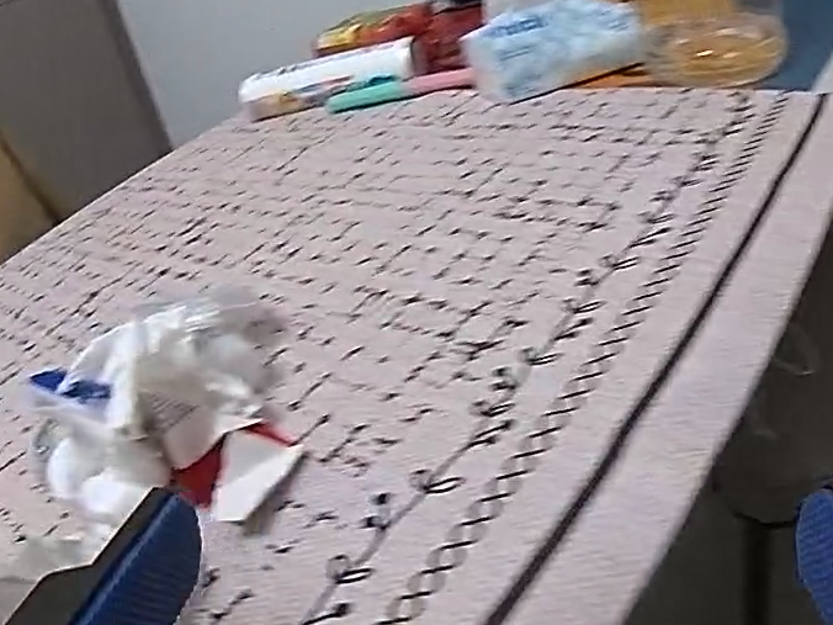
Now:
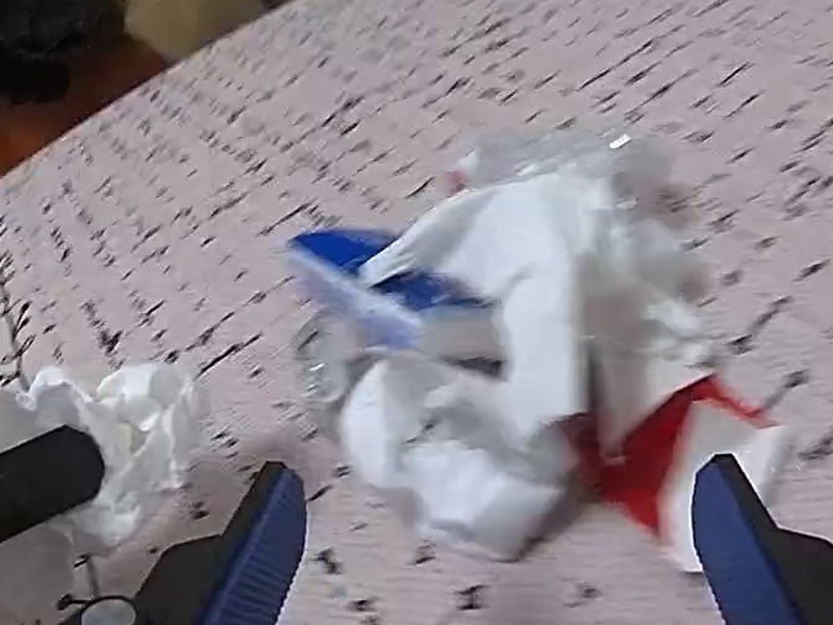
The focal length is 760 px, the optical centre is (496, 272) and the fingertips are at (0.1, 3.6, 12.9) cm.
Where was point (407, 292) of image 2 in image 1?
[81, 394]
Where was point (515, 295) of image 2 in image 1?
[115, 382]
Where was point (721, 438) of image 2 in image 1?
[257, 454]
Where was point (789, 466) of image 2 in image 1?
[305, 467]
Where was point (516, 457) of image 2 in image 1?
[126, 471]
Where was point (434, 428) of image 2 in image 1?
[103, 470]
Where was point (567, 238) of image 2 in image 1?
[139, 345]
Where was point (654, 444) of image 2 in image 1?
[210, 462]
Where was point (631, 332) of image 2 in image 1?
[207, 400]
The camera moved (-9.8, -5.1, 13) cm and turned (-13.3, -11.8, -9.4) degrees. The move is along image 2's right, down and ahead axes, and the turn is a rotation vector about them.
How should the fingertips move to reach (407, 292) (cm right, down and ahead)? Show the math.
Match in image 1: (81, 394)
Lens distortion: too large to triangulate
Depth ≈ 20.6 cm
Right of the camera = (x − centre x) × depth / focal length = (407 − 496) × 20.6 / 760 = -2.4 cm
Down from the camera = (y − centre y) × depth / focal length = (292 − 272) × 20.6 / 760 = 0.5 cm
From the fingertips = (right, down, depth) − fingertips = (-2.4, 0.5, 20.6) − (0.1, 3.6, 12.9) = (-2.5, -3.1, 7.7) cm
Between the fingers? no
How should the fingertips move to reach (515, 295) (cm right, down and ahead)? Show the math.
Match in image 1: (115, 382)
Lens distortion: too large to triangulate
Depth ≈ 16.9 cm
Right of the camera = (x − centre x) × depth / focal length = (515 − 496) × 16.9 / 760 = 0.4 cm
Down from the camera = (y − centre y) × depth / focal length = (295 − 272) × 16.9 / 760 = 0.5 cm
From the fingertips = (right, down, depth) − fingertips = (0.4, 0.5, 16.9) − (0.1, 3.6, 12.9) = (0.3, -3.1, 4.0) cm
Between the fingers? no
